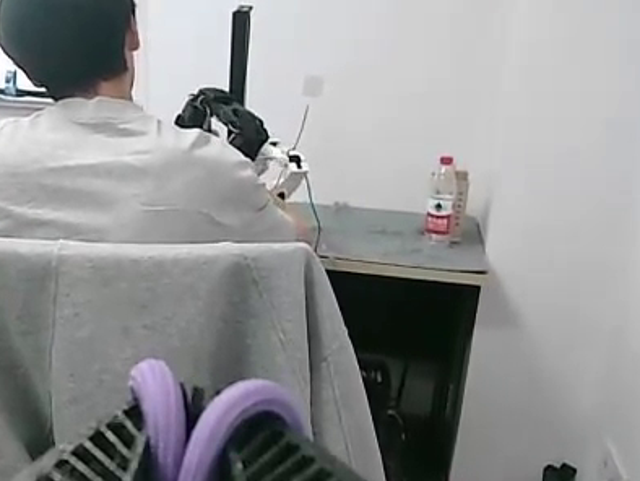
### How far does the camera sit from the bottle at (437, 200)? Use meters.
Approx. 1.98 m.

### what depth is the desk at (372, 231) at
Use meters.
Approx. 2.00 m.

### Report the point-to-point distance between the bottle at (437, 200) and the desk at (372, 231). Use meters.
Approx. 0.19 m.

